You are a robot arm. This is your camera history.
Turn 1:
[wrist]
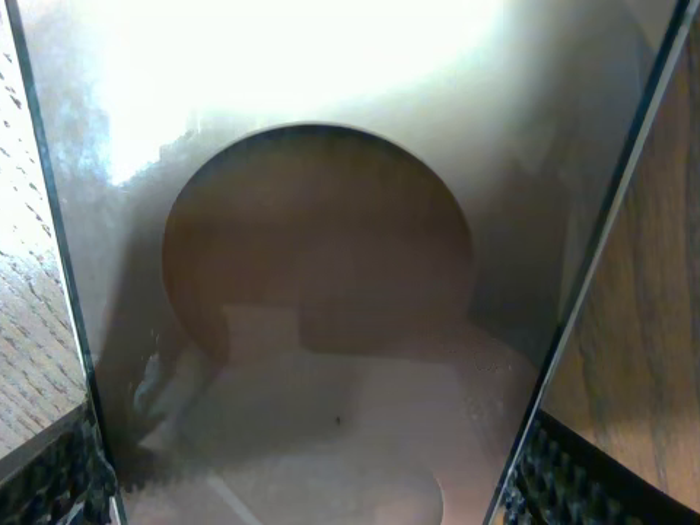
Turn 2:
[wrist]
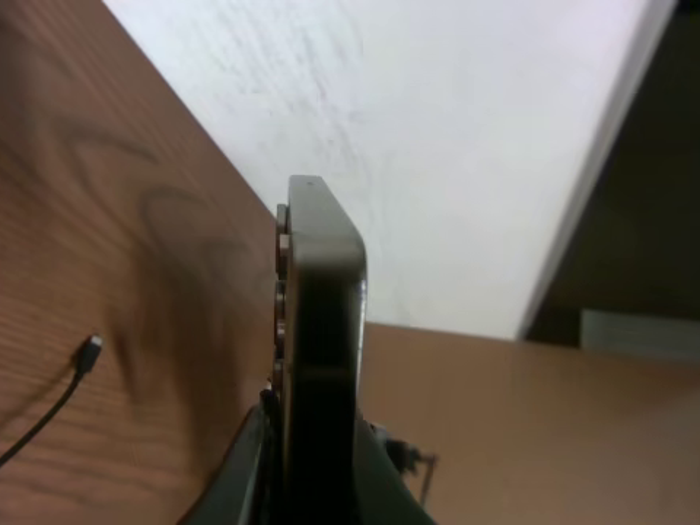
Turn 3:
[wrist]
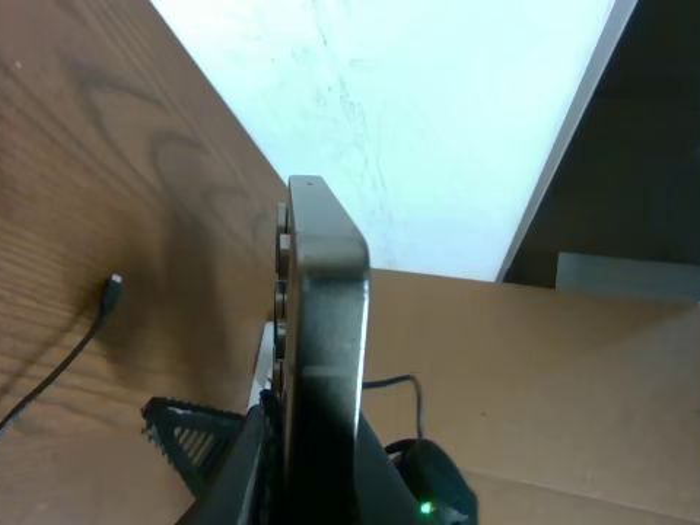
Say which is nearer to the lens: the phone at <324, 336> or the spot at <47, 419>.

the phone at <324, 336>

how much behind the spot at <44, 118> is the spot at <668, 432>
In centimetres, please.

around 63 cm

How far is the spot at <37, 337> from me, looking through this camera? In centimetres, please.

around 31 cm

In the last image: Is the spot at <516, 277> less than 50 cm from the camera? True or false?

false

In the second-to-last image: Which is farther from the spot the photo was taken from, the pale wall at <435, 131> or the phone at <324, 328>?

the pale wall

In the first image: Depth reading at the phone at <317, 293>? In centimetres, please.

around 8 cm

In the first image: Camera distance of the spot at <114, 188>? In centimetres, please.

around 7 cm

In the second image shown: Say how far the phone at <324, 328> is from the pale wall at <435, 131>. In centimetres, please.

around 37 cm

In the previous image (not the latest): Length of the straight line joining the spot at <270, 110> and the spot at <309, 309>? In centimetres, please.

around 39 cm

